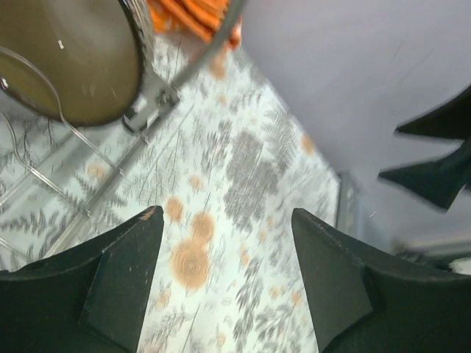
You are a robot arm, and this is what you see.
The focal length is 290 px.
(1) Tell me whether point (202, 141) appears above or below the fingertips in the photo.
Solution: above
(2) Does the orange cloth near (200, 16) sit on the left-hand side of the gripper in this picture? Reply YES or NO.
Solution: YES
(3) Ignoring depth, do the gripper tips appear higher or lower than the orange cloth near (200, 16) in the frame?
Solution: lower
